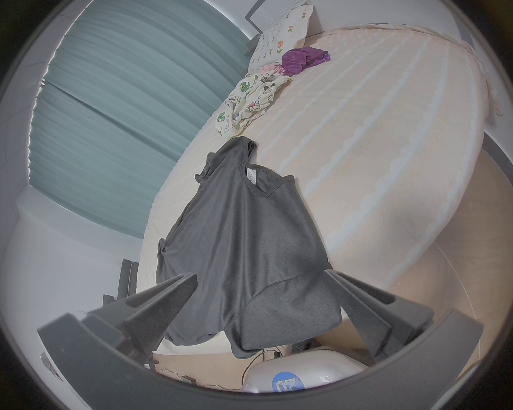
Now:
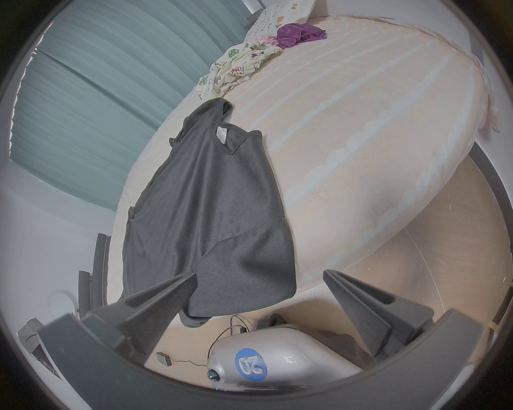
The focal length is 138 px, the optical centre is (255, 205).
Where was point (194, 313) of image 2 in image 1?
[247, 346]
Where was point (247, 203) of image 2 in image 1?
[292, 249]
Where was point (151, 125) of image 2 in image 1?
[171, 157]
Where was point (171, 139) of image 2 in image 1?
[197, 176]
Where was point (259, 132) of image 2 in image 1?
[292, 177]
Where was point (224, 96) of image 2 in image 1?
[244, 132]
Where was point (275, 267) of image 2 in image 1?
[323, 304]
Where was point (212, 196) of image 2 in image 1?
[253, 240]
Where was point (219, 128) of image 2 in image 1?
[248, 169]
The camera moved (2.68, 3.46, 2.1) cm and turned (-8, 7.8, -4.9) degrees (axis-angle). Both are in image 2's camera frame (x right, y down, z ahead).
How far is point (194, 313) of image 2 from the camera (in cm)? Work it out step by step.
Match in image 1: (247, 346)
Lens distortion: too large to triangulate
Depth by eye ≈ 13.4 cm
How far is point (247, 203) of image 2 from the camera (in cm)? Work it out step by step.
Match in image 1: (292, 249)
Lens distortion: small
Corrected for the turn = (292, 249) rotated by (8, -7.8, 4.9) degrees = (269, 230)
Shift in y = 230 - 203 = 27 px
Pixels from centre = 230 - 205 = 25 px
Depth = (focal length * move down - pixels from centre * move ahead) / shift = (138 * 3.46 - 25 * 2.1) / 27 = (477.48 - 52.5) / 27 = 424.98 / 27 = 15.7 cm
